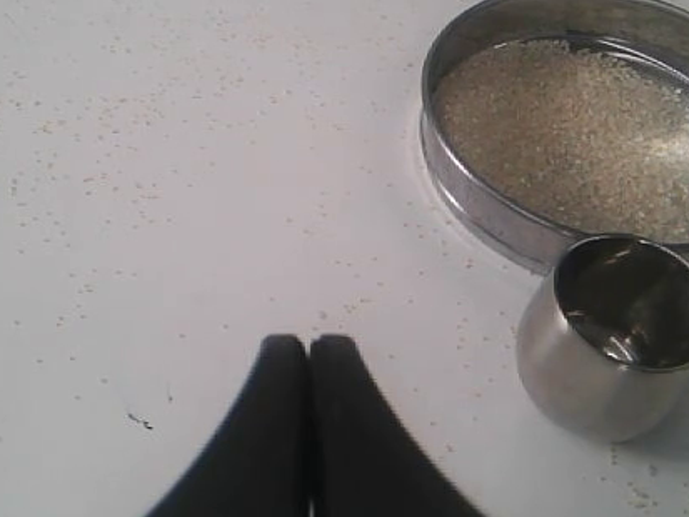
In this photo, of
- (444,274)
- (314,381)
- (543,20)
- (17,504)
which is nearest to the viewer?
(314,381)

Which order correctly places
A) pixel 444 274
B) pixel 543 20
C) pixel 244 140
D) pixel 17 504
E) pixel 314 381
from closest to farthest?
pixel 314 381 → pixel 17 504 → pixel 444 274 → pixel 244 140 → pixel 543 20

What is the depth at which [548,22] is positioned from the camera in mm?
543

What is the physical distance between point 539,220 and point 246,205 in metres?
0.157

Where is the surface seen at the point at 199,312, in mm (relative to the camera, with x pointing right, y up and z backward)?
(-73, -27, -414)

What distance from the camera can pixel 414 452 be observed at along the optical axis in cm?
8.8

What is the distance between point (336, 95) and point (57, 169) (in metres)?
0.176

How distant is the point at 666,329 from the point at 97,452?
25.5 cm

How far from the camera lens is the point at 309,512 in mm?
97

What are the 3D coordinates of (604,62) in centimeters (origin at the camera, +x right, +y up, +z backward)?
(17.1, 13.0, -54.5)

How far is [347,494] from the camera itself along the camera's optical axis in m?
0.079

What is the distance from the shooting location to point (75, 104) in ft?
1.620

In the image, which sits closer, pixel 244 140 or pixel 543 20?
pixel 244 140

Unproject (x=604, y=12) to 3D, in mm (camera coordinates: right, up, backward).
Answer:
(170, 161, -538)

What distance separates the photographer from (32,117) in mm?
484

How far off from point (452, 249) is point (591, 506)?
141 millimetres

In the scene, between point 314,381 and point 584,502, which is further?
point 584,502

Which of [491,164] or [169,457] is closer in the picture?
[169,457]

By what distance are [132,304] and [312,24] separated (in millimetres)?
247

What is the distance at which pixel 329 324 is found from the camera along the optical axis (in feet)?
1.364

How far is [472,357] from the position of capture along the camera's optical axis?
411 millimetres

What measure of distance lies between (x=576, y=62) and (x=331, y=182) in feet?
0.643

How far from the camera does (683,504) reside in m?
0.378
